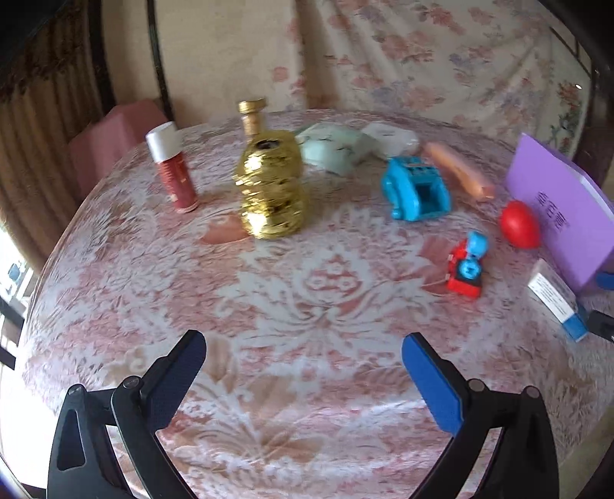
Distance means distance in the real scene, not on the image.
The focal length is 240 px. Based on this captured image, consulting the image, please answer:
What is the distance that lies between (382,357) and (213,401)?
124mm

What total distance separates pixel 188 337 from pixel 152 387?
3.2cm

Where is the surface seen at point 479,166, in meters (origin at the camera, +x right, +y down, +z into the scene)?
(0.346, -0.193, 0.339)

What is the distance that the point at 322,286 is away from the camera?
19.5 cm

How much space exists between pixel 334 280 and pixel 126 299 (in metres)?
0.211

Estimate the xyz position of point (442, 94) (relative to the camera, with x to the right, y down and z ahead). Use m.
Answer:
(0.524, -0.643, 0.596)

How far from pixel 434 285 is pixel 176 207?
0.993 feet

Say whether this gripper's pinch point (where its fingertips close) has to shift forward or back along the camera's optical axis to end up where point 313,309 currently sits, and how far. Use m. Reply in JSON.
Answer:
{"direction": "forward", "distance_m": 0.051}

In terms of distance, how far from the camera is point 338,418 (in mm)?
128

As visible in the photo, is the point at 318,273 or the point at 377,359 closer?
the point at 377,359

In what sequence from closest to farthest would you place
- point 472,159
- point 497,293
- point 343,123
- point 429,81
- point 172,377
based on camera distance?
point 172,377
point 497,293
point 472,159
point 343,123
point 429,81

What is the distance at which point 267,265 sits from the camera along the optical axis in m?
0.212

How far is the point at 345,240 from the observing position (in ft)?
0.747

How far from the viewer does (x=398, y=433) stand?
0.116 metres

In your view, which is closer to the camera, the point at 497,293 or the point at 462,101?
the point at 497,293

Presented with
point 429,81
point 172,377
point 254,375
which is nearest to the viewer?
point 172,377

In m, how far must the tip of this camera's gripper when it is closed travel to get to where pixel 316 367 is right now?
0.043

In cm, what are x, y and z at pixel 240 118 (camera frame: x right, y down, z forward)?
(-16.1, -37.5, 50.6)

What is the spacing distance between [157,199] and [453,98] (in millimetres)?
1012

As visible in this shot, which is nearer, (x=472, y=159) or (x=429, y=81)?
(x=472, y=159)

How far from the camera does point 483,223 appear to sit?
233 mm

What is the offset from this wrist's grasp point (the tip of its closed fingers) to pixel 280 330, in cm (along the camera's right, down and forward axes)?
(-1.7, 1.4, 4.2)

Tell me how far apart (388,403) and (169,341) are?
17.4 centimetres

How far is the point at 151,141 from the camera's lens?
187 millimetres

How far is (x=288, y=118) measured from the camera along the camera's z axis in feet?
1.582

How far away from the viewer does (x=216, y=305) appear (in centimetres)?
18.8

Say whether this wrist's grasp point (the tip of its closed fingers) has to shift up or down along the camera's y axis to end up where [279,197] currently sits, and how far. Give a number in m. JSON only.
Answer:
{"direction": "up", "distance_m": 0.096}
